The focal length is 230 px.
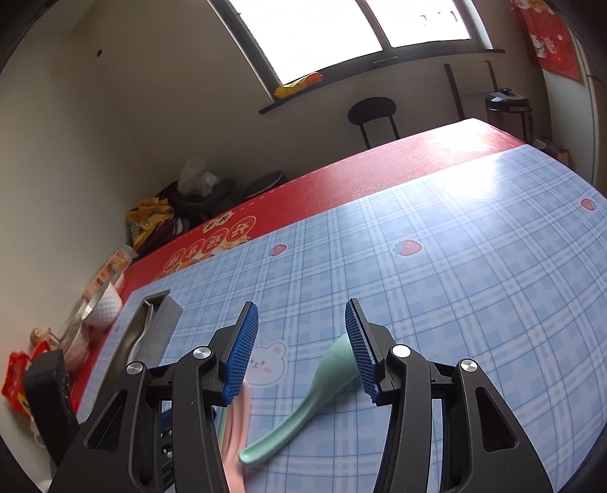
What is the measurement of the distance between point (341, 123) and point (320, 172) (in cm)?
74.1

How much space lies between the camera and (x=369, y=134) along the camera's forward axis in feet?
3.376

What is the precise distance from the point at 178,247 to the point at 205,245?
157 millimetres

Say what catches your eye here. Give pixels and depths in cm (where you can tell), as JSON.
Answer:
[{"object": "red cloth", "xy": [379, 171], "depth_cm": 37.6}, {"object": "white bowl", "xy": [103, 306], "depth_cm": 42.6}, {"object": "green spoon", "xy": [314, 394], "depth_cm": 14.3}, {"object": "black box", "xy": [49, 394]}]

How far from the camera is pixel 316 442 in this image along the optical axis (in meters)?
0.124

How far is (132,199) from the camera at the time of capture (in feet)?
3.328

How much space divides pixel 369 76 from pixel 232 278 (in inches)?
44.69

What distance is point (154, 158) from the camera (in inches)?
46.11

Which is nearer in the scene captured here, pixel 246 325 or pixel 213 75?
pixel 246 325

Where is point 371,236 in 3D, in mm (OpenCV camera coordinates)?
(83, -18, 261)

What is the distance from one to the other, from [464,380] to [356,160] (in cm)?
47.0

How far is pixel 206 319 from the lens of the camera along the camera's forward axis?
290mm

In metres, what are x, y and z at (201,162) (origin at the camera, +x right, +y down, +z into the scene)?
(-0.491, -0.447, 1.043)

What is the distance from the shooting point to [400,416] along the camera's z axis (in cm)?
4.8

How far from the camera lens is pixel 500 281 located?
0.140 m

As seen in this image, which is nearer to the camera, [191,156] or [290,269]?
[290,269]

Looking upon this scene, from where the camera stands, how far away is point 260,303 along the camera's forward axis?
26.4cm

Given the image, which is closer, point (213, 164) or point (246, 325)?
point (246, 325)
